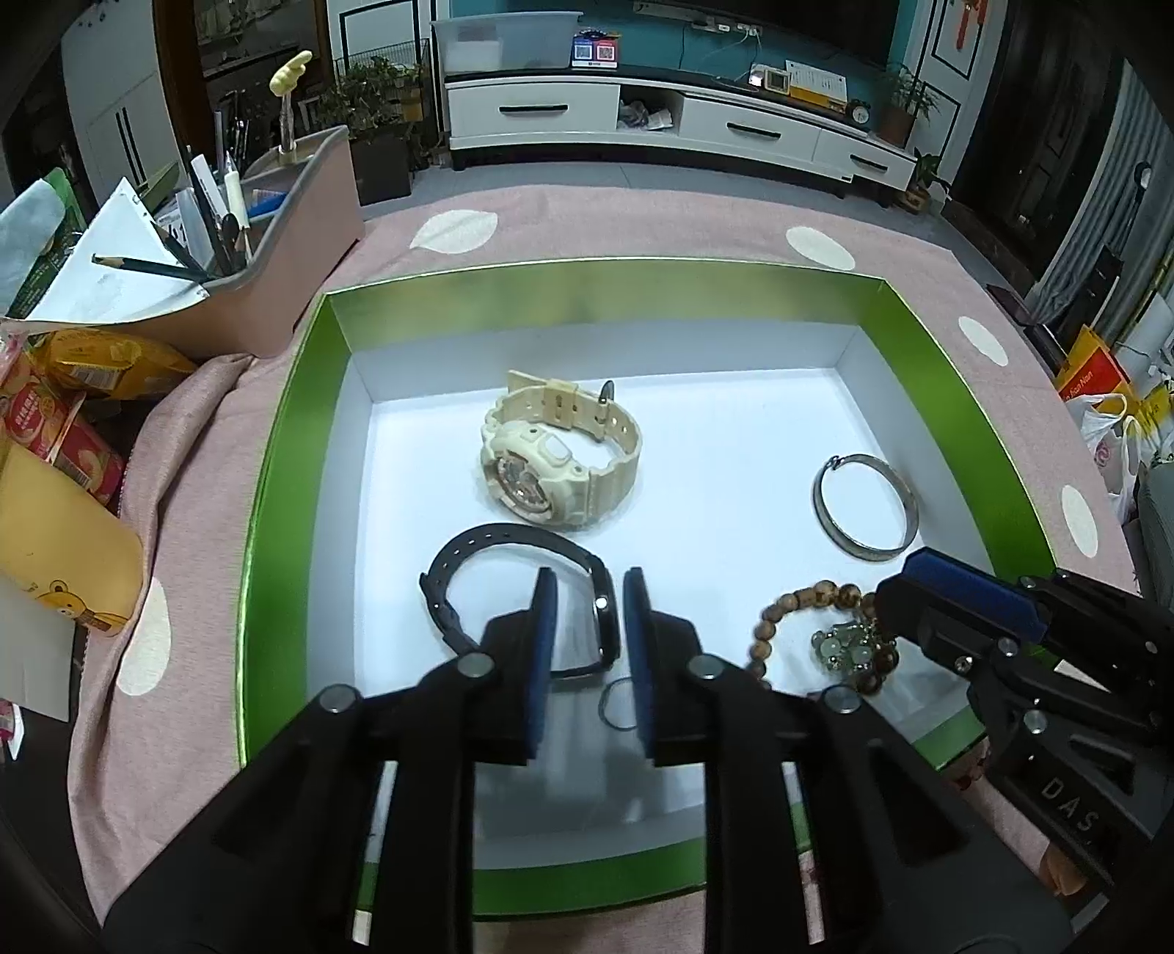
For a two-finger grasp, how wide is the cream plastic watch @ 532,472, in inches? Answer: Roughly 2.3 in.
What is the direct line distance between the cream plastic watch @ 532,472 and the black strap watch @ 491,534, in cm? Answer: Somewhere around 3.0 cm.
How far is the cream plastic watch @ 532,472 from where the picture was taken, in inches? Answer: That's 6.1 in.
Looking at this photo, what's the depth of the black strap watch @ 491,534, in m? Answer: About 0.165 m from the camera.
